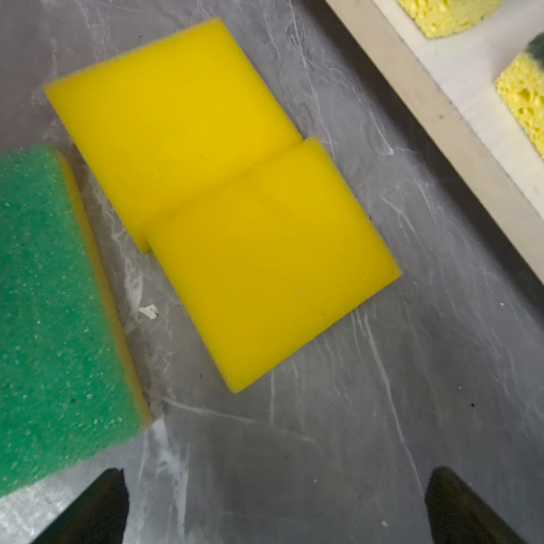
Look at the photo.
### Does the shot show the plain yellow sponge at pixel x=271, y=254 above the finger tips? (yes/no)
Yes.

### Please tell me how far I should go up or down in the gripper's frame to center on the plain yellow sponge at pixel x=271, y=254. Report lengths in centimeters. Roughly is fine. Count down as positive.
-4

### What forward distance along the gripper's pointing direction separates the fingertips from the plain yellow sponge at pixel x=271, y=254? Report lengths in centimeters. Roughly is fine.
7

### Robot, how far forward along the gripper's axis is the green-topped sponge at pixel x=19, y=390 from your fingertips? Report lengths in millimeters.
33

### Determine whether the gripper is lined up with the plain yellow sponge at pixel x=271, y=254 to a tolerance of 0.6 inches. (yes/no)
No.

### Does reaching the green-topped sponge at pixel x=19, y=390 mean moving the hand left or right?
left

